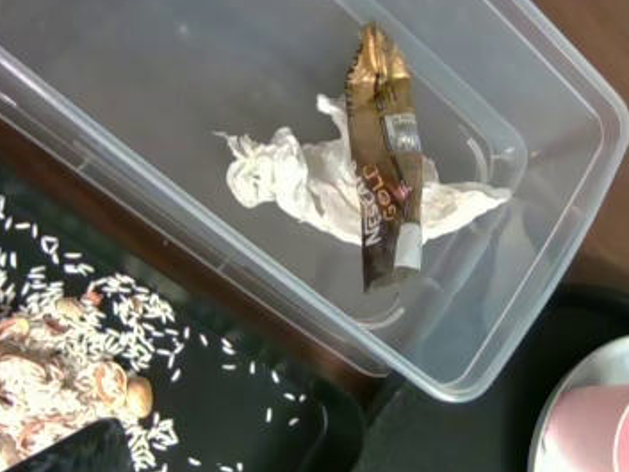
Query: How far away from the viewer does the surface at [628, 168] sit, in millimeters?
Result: 410
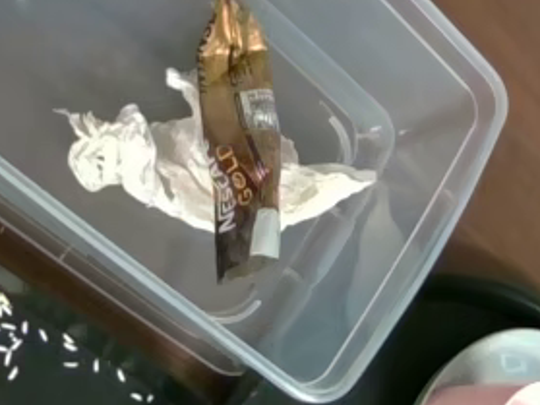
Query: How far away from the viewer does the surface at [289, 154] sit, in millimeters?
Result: 338
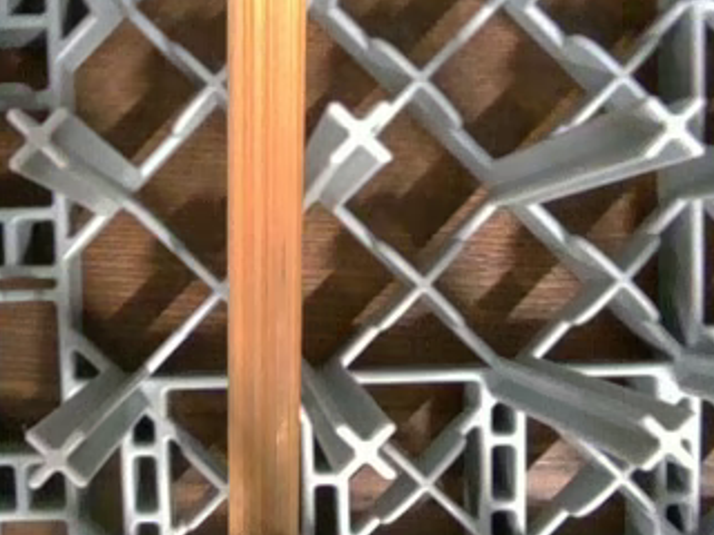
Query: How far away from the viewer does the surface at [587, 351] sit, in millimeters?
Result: 218
